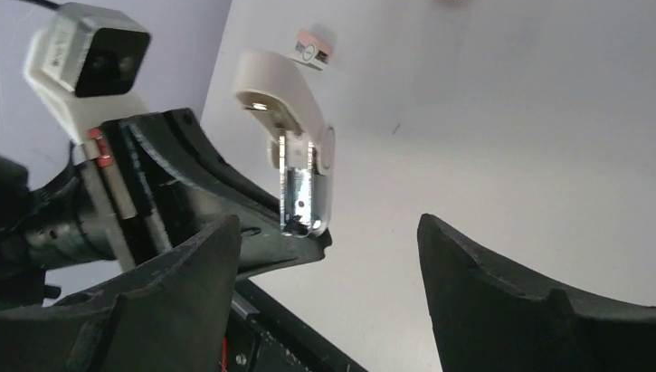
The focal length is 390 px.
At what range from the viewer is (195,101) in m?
0.77

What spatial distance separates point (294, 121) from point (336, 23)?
373 millimetres

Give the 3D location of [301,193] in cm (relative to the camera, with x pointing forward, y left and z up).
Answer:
(19.0, 1.3, -0.3)

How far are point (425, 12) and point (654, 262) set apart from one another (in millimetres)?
286

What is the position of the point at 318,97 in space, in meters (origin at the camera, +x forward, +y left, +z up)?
(0.485, 0.011, 0.111)

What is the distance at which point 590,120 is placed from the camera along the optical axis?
0.27 m

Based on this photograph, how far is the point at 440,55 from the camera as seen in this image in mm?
364

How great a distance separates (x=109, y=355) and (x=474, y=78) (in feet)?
1.11

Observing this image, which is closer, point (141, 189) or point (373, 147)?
point (141, 189)

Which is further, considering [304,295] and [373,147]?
[304,295]

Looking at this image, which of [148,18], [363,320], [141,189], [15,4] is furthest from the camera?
[148,18]

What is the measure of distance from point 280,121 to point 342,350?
30.8 cm

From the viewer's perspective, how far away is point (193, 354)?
98 mm

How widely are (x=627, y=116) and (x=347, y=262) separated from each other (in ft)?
0.88

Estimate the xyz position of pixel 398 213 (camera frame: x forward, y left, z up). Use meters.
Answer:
(0.373, -0.068, -0.026)

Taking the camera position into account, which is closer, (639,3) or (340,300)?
(639,3)

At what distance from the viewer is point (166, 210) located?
210 mm

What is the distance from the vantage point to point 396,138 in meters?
0.39

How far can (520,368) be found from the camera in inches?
2.77

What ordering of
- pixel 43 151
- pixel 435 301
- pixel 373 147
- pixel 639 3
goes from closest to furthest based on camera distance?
pixel 435 301 → pixel 639 3 → pixel 373 147 → pixel 43 151

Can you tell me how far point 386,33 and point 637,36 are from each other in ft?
0.75

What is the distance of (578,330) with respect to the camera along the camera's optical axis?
0.176ft

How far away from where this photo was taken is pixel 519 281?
84mm
